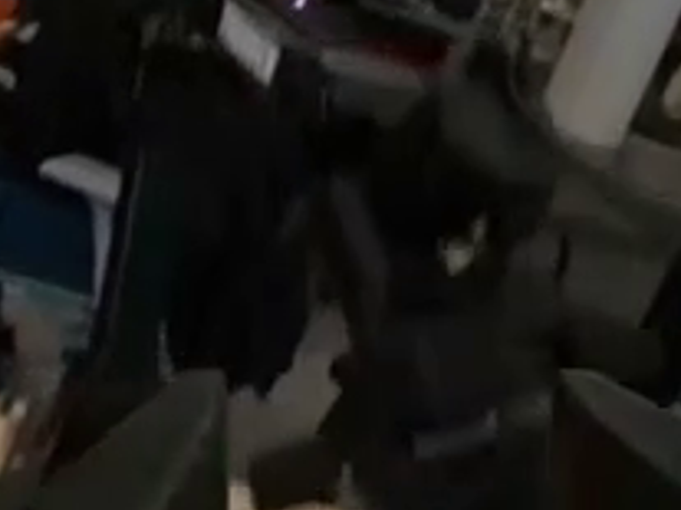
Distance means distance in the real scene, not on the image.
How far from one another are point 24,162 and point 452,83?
164.0 cm

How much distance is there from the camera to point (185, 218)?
2.482 feet

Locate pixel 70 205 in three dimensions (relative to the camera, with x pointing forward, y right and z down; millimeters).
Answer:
(1977, -506, -93)

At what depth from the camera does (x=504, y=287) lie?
464 mm

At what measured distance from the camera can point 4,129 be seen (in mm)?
1957

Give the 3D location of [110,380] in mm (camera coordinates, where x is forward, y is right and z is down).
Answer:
(747, -163, 88)

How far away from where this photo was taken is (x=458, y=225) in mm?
467

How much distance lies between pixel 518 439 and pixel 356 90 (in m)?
0.174

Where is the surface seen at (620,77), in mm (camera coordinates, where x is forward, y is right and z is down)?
(5747, 1490, -951)

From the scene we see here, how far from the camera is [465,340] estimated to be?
1.493 ft

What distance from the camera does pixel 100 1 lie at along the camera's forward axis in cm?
185.3

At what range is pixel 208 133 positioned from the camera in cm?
74.3

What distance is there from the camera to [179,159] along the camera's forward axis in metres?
0.741

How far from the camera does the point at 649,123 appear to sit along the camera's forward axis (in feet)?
19.135

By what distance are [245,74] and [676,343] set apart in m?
0.364

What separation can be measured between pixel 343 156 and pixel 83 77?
1470 millimetres
